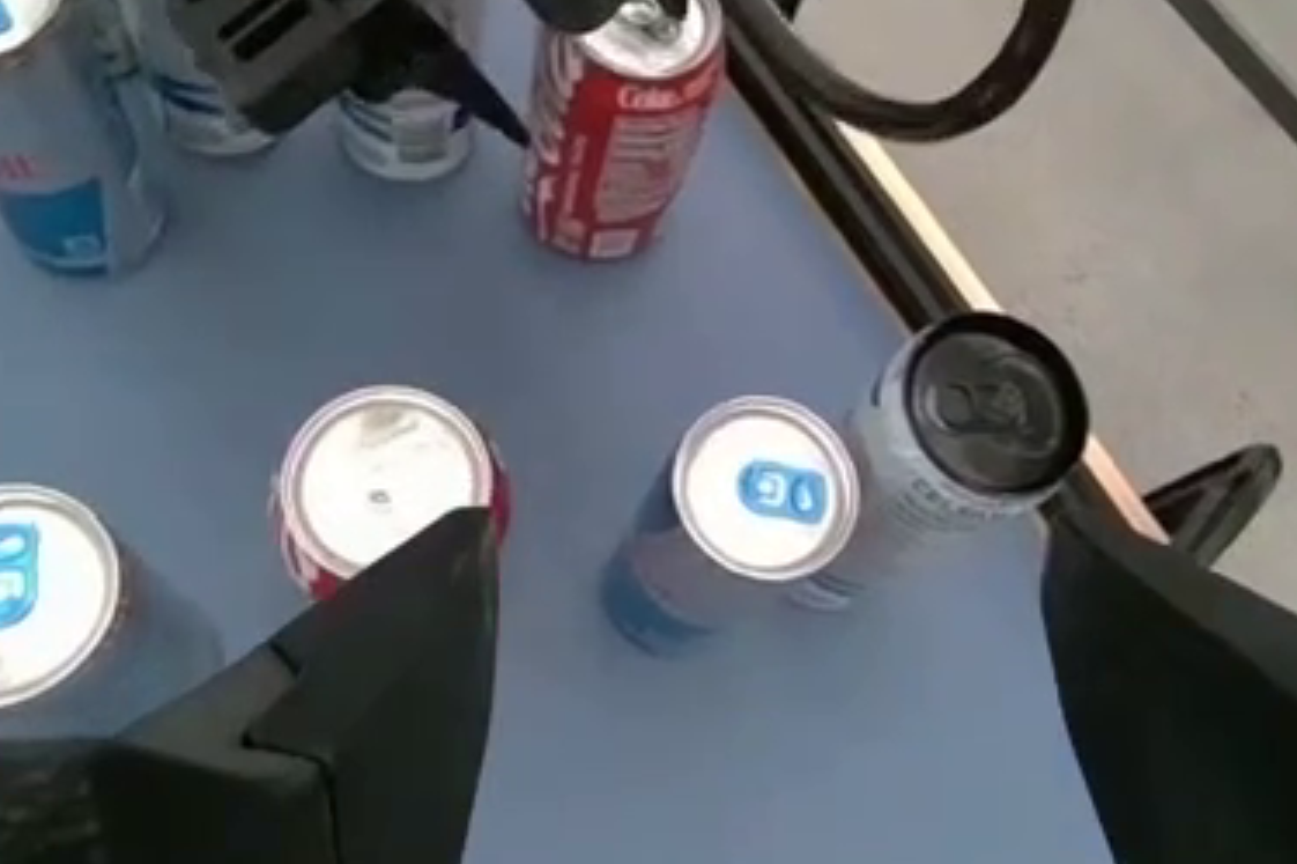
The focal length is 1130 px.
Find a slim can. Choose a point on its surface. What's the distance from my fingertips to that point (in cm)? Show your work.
Where the fingertips would meet: at (795, 561), depth ≈ 10.9 cm
Slim can: at (965, 428), depth ≈ 29.9 cm
Ahead = object depth − fingertip depth = 29.9 − 10.9 = 19.0 cm
Right of the fingertips ≈ 6.4 cm
Down from the fingertips ≈ -0.3 cm
Straight-line distance = √(ahead² + right² + down²) = √(19.0² + 6.4² + (-0.3)²) = 20.1 cm
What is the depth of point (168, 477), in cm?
40.4
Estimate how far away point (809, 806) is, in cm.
40.3
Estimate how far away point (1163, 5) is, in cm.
175.1
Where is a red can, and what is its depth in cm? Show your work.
Location: (625, 81)
Opposite edges: (535, 106), (703, 124)
Span in the image = √((703 − 535)² + (124 − 106)²) = 169 px
Physical span ≈ 5.9 cm
Depth = focal length × physical span / span in the image = 1130 × 5.9 / 169 = 39.4 cm
